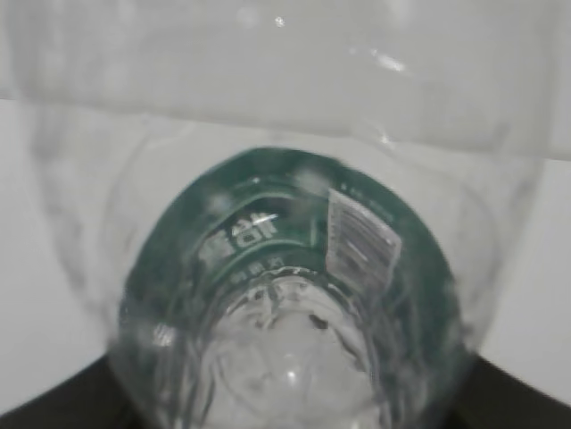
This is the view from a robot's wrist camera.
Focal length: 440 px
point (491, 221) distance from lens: 0.413m
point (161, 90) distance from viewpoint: 0.528m
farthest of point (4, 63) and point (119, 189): point (4, 63)
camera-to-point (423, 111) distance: 0.486m
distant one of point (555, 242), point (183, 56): point (183, 56)
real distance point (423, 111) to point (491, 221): 0.144m
